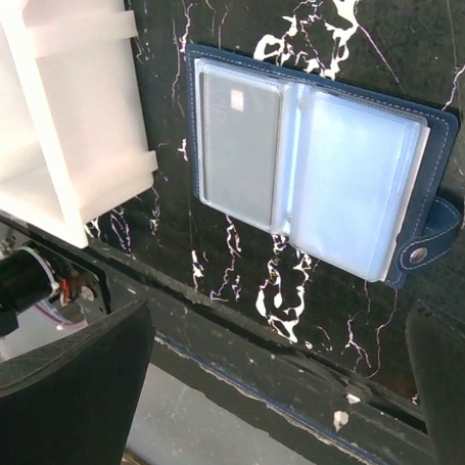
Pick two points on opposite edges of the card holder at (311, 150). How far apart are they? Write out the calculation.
Actual size: about 9.7 cm
Edge pixels: (292, 244), (338, 83)
Size in the image = sqrt((338 - 292)^2 + (244 - 83)^2) = 167 px
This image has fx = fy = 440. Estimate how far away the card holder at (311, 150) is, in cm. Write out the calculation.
Distance from the camera = focal length * actual size / size in the image = 440 * 9.7 / 167 = 25.6 cm
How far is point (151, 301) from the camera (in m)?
0.446
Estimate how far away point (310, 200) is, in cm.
24.9
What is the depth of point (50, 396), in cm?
8.3
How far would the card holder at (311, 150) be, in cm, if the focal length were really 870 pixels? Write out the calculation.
Distance from the camera = focal length * actual size / size in the image = 870 * 9.7 / 167 = 50.5 cm
